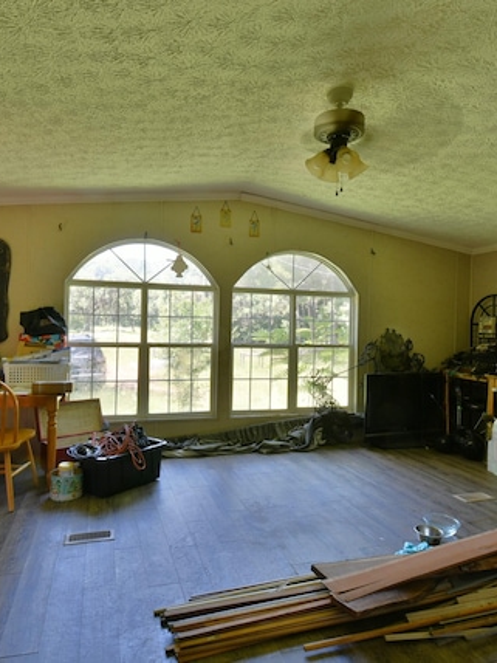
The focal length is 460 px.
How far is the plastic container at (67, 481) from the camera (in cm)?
328.7
